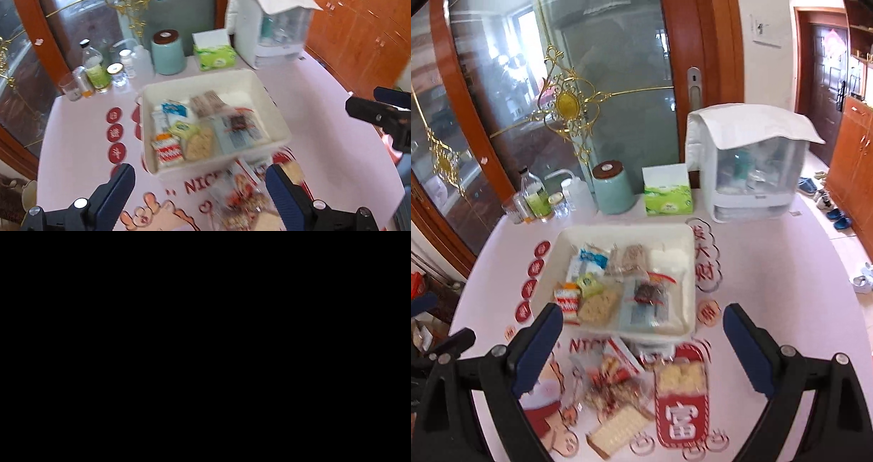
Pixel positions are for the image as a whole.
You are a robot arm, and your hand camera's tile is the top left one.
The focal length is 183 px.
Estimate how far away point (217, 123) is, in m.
0.449
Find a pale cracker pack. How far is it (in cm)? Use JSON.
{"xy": [199, 144], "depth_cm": 41.7}
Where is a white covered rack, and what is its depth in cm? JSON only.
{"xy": [271, 26], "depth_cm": 49.8}
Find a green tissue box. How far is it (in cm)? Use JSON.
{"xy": [214, 53], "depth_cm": 58.4}
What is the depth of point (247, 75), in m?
0.496
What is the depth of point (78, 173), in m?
0.399
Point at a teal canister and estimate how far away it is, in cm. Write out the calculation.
Pixel: (169, 53)
Edges: (152, 55), (183, 49)
Apparent size = √((183 − 152)² + (55 − 49)²) = 32 px
Real size ≈ 10.2 cm
Depth = focal length × real size ÷ apparent size = 183 × 10.2 ÷ 32 = 58.3 cm
